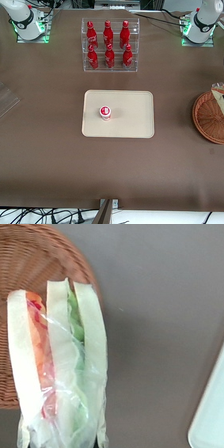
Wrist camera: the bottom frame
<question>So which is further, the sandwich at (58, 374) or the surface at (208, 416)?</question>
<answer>surface at (208, 416)</answer>
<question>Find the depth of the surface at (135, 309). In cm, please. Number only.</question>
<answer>49.3</answer>
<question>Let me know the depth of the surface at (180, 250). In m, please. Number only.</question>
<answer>0.473</answer>
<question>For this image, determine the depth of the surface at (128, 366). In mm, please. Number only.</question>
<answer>517</answer>
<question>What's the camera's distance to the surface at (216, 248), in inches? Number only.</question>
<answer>18.7</answer>
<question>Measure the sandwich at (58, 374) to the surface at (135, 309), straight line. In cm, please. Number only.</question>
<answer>36.5</answer>
